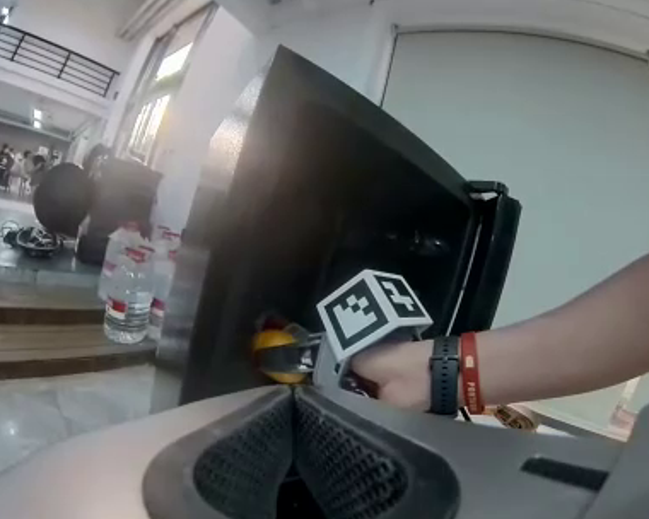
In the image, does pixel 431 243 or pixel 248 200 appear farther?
pixel 431 243

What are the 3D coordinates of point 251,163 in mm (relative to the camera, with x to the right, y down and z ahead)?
(-57, -78, 194)

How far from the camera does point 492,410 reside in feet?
3.655

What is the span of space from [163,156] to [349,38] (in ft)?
7.788

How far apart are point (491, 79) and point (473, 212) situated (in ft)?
5.468

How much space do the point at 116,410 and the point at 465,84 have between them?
273.3 cm

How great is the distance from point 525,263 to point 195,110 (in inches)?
124.63

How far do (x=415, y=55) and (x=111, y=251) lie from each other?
252.8 centimetres

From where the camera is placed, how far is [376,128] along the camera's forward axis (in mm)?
261

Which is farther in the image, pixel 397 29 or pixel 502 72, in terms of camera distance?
pixel 397 29

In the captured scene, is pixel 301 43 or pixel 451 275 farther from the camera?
pixel 301 43

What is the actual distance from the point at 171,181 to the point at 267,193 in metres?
2.833

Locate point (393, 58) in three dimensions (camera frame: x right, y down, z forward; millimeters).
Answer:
(555, -1499, 1648)

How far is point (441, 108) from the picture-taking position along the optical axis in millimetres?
1481

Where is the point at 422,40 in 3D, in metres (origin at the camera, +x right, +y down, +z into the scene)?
(0.778, -1.629, 1.555)

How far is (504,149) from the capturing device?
4.285ft

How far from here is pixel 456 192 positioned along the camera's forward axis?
1.193 feet

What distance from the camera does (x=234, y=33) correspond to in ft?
7.351

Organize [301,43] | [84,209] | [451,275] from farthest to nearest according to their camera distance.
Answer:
[301,43]
[84,209]
[451,275]

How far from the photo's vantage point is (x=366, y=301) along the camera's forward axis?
21.9 cm

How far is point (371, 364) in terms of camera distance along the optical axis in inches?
8.25

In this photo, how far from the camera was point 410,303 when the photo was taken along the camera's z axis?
0.229 metres

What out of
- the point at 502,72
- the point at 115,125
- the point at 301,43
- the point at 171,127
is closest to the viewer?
the point at 502,72
